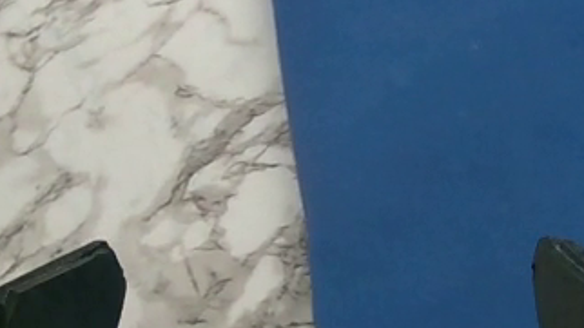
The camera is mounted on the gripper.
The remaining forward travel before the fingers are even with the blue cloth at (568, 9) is 15.5 centimetres.
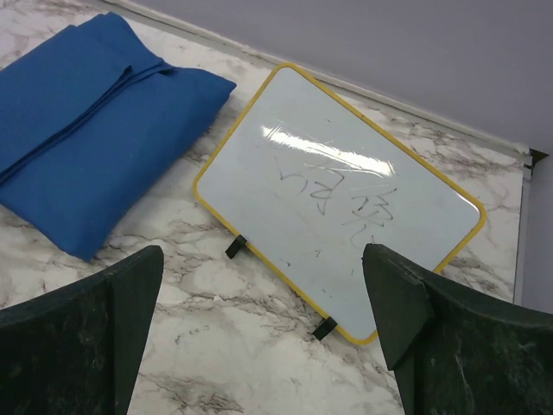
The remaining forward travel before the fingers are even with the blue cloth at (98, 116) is 30.0 centimetres.
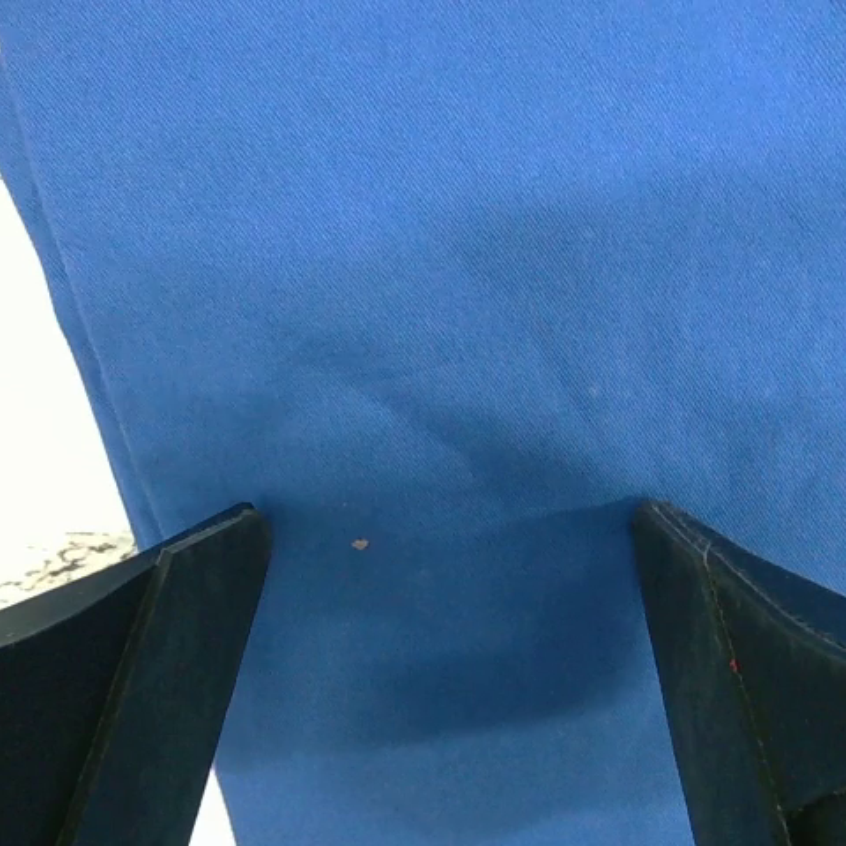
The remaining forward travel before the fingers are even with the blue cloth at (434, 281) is 3.7 centimetres.
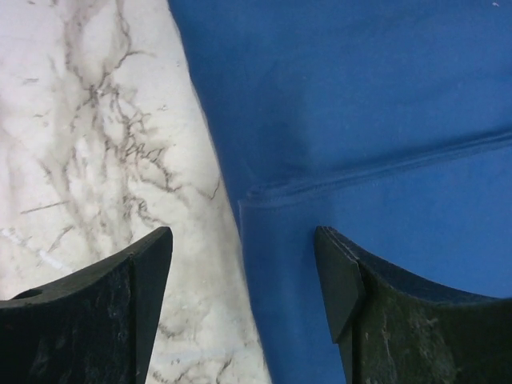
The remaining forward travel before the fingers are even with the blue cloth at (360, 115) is 6.4 centimetres.
